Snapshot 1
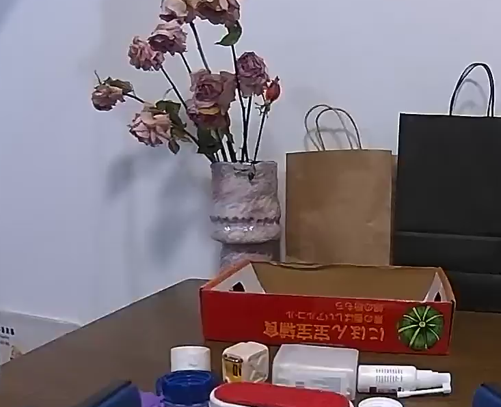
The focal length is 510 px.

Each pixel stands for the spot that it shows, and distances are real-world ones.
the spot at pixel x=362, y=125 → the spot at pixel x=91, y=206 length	66.1cm
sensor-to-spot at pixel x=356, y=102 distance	94.2cm
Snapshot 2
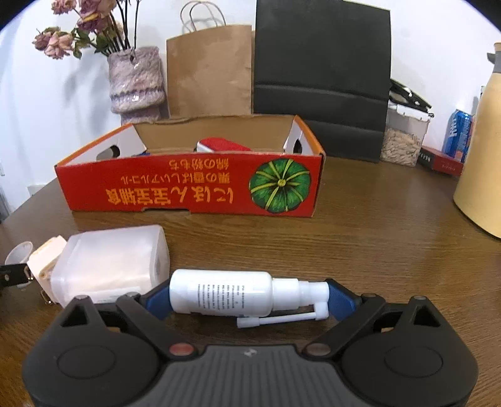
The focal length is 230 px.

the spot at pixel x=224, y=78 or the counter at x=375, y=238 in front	the counter at x=375, y=238
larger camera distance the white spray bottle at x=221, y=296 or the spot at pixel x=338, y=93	the spot at pixel x=338, y=93
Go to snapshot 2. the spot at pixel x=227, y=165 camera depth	20.9cm
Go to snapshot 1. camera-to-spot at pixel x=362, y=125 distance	94.0cm
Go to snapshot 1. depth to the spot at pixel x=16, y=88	126.9cm
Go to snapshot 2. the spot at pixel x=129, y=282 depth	12.0cm
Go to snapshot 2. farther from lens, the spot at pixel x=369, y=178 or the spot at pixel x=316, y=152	the spot at pixel x=369, y=178
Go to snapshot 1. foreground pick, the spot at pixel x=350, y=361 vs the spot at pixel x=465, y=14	the spot at pixel x=350, y=361
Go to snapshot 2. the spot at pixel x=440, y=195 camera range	29.9cm
